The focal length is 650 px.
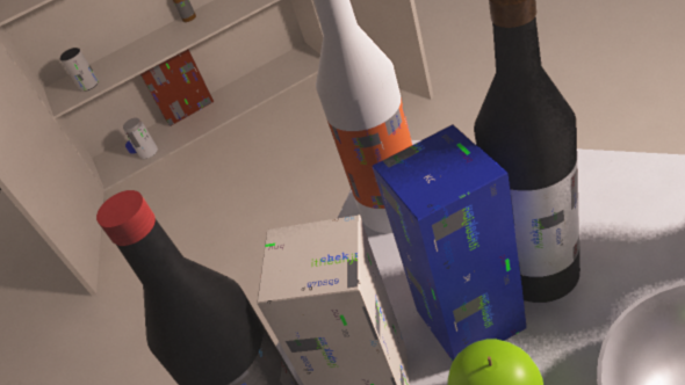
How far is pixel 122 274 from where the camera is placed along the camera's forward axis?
1.813 meters

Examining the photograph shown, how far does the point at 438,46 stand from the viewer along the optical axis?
2197mm

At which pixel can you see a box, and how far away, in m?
[336,321], 0.464 m

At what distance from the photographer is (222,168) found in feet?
6.670

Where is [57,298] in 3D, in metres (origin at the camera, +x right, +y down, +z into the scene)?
(-0.808, 0.301, 1.810)

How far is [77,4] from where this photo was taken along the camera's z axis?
1952 mm

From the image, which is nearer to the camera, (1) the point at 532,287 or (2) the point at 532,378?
(2) the point at 532,378

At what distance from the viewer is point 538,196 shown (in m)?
0.517

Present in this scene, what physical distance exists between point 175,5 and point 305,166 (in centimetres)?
69.3

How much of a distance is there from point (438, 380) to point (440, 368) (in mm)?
13

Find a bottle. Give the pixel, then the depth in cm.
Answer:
(355, 93), 58.9 cm

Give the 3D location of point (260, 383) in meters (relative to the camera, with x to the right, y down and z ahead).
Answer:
(-0.060, 0.140, 0.479)

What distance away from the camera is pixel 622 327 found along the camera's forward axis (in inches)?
20.98

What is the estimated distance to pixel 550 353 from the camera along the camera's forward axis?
1.899ft

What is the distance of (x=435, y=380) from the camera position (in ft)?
1.924

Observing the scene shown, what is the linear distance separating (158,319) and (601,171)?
498 mm

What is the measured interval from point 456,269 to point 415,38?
1.452 m
